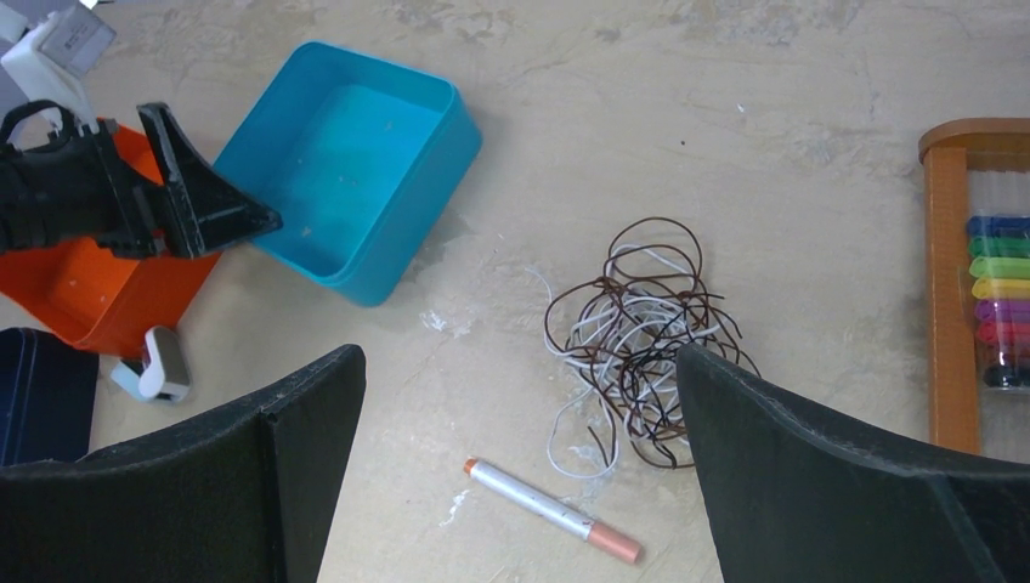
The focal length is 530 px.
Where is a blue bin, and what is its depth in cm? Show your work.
Location: (352, 148)
Opposite edges: (283, 260), (403, 67)
Size in pixels = sqrt((403 - 283)^2 + (260 - 67)^2) = 227 px
Physical size: about 19.6 cm
Distance = focal length * physical size / size in pixels = 530 * 19.6 / 227 = 45.8 cm
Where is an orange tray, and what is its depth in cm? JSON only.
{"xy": [145, 298], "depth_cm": 44.1}
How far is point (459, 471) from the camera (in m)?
0.365
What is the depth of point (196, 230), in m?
0.353
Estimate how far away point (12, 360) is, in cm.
46.1
